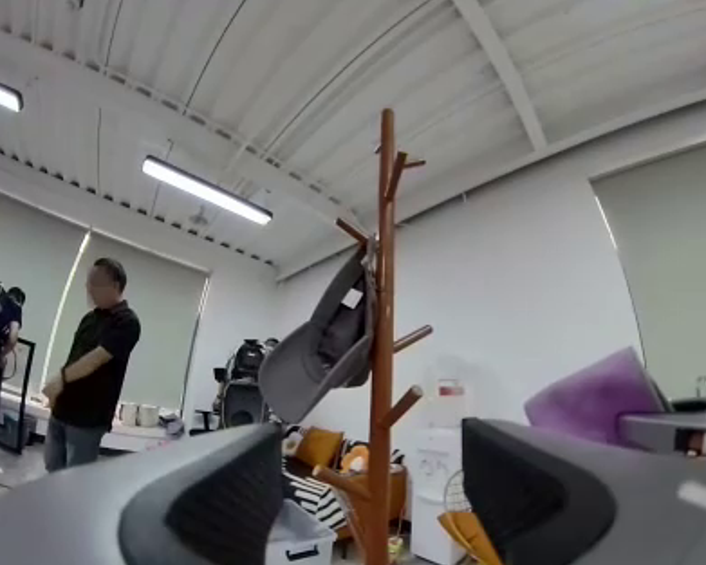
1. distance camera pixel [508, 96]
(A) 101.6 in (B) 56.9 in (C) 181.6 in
(B) 56.9 in
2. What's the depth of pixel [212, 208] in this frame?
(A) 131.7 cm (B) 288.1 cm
(B) 288.1 cm
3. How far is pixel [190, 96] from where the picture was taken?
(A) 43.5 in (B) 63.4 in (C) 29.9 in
(B) 63.4 in
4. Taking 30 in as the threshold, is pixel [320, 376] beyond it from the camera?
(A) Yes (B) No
(B) No
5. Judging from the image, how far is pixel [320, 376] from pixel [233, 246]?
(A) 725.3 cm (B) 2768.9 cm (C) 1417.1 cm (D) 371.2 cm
(D) 371.2 cm
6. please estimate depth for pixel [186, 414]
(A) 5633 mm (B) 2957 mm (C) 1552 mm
(B) 2957 mm
